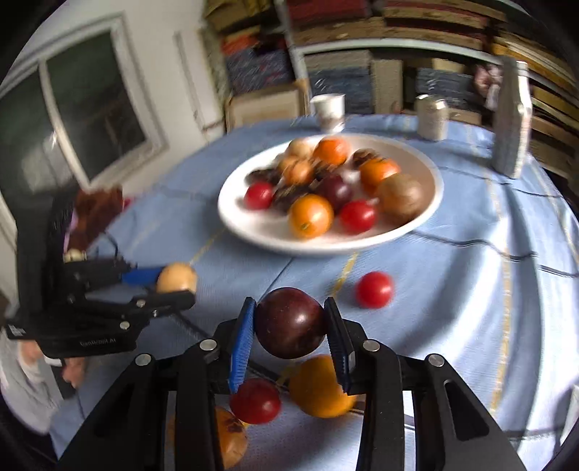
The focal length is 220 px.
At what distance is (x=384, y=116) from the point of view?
0.466 m

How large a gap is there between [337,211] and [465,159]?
0.972 feet

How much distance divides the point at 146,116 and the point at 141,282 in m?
1.440

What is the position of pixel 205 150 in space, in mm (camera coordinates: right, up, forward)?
(-243, 272, 557)

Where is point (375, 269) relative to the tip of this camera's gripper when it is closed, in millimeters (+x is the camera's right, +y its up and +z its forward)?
(70, 18, 49)

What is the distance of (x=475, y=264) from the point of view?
0.145m

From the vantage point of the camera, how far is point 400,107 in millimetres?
987

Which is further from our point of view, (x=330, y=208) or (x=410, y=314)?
(x=330, y=208)

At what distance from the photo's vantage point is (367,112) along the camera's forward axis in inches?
43.17

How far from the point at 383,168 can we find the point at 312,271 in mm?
130

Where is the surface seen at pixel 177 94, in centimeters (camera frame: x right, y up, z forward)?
(-75.4, 101.1, 107.3)

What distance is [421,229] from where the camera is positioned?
196 mm

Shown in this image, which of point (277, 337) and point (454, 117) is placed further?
point (454, 117)

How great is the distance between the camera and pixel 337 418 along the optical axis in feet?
0.338

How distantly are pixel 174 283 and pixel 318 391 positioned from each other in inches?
5.59

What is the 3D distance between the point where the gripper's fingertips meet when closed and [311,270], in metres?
0.066

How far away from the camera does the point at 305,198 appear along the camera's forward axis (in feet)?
0.618

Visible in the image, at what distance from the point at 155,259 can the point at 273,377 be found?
0.224m

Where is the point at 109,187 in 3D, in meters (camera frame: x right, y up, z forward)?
(-1.064, 0.350, 0.953)

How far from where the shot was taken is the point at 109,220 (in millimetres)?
578

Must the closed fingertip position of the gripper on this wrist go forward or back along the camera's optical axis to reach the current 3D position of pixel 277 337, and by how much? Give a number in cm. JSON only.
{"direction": "back", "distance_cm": 2.5}

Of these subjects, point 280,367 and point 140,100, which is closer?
point 280,367

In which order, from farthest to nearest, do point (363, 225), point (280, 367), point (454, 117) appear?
point (454, 117)
point (363, 225)
point (280, 367)

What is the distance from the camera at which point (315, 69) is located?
3.359 feet

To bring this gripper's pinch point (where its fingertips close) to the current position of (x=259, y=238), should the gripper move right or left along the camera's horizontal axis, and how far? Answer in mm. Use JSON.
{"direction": "left", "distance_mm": 27}

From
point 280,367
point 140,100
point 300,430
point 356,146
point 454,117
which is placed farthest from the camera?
point 140,100

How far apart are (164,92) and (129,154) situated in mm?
463
